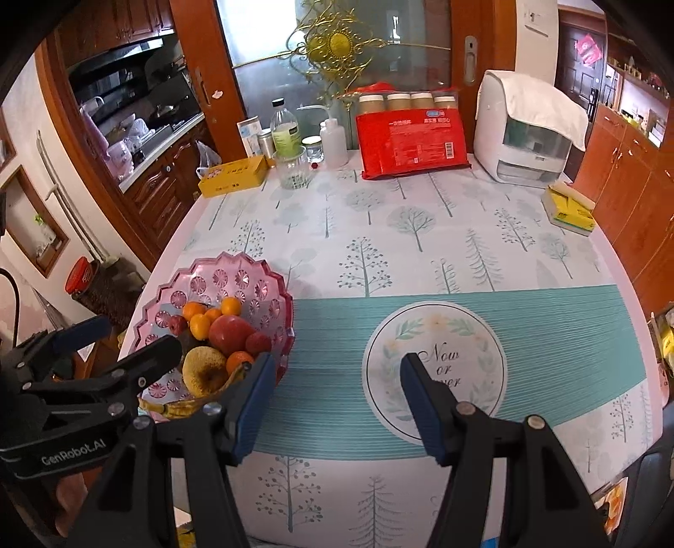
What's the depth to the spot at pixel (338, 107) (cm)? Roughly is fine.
Estimated at 59 centimetres.
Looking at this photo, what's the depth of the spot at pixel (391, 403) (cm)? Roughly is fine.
About 29 centimetres from the camera.
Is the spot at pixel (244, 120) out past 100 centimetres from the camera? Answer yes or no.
No
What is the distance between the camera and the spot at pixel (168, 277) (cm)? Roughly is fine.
Roughly 46 centimetres.
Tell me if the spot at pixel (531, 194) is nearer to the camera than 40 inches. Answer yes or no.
Yes
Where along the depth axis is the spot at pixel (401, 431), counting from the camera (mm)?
Somewhere near 268 millimetres.
